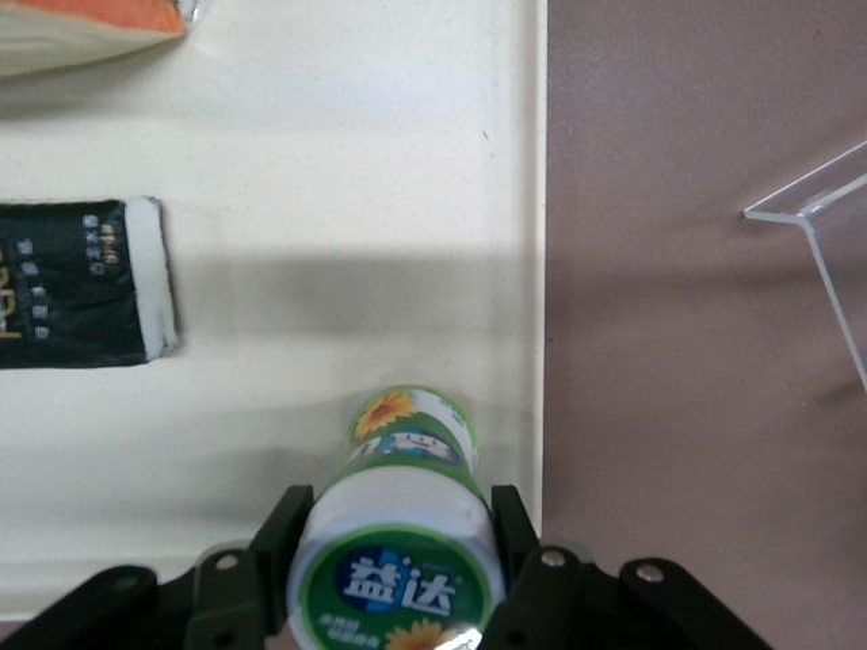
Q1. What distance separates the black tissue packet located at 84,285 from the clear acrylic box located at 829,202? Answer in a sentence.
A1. The distance of the black tissue packet located at 84,285 from the clear acrylic box located at 829,202 is about 251 mm.

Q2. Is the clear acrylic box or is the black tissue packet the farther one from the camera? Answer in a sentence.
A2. Between the clear acrylic box and the black tissue packet, the one lying at greater depth is the clear acrylic box.

